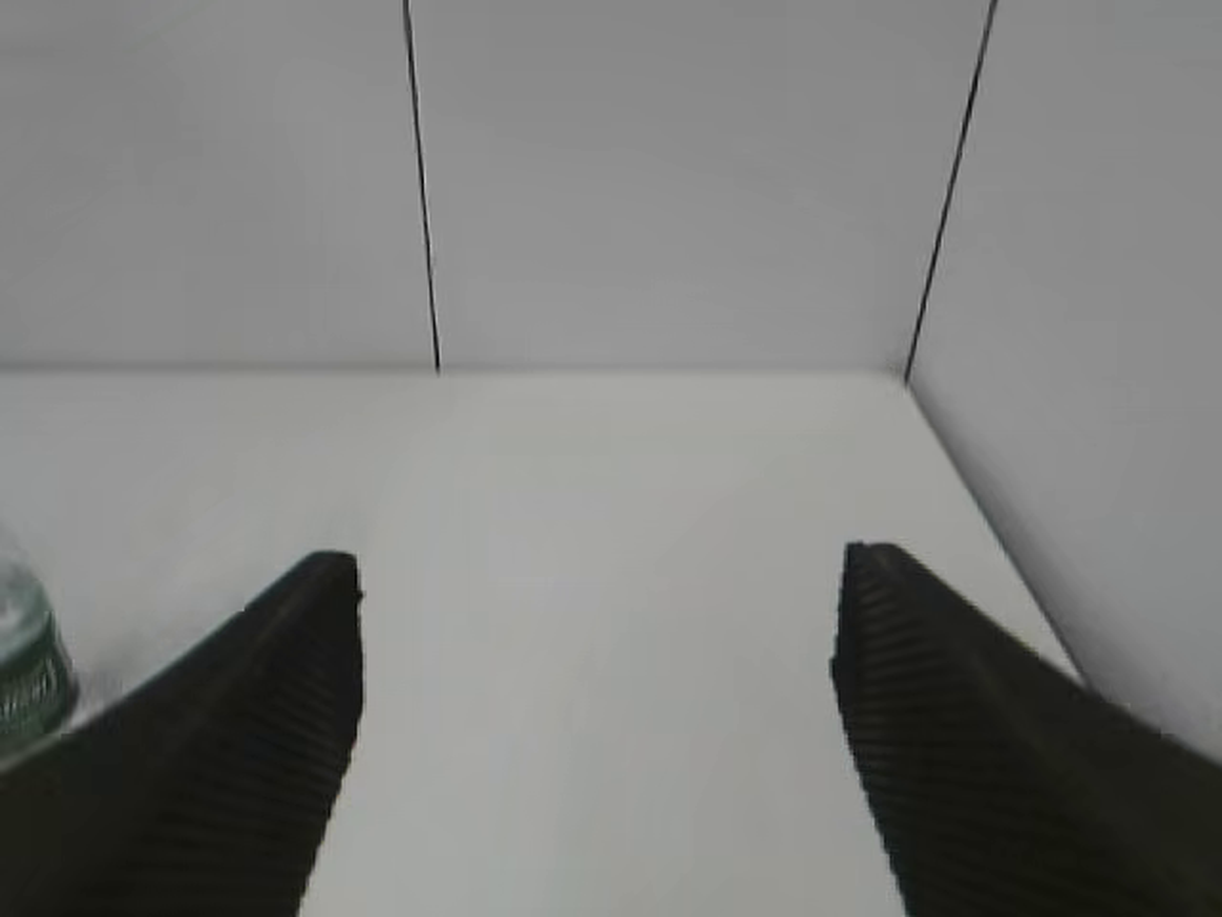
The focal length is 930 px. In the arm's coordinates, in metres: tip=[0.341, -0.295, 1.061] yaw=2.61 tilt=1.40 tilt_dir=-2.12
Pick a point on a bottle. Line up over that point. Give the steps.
Bottle: at (25, 648)
Spot straight below the gripper: below the image
Offset right in the image ≈ -0.224 m
Offset up in the image ≈ 0.199 m
Image right, in the arm's axes = (cos(yaw), sin(yaw)) = (cos(2.61), sin(2.61)) = (-0.862, 0.507)
Image up, in the arm's axes = (-sin(yaw), cos(yaw)) = (-0.507, -0.862)
Move = offset right * image right + offset up * image up = -0.224 * (-0.862, 0.507) + 0.199 * (-0.507, -0.862) = (0.092, -0.285) m
Goal = tip + move = (0.341, -0.295) + (0.092, -0.285) = (0.433, -0.580) m
Distance to move = sqrt(0.092^2 + (-0.285)^2) = 0.299 m
Lined up before the move (within 0.02 m)? 0.299 >= 0.02, so no
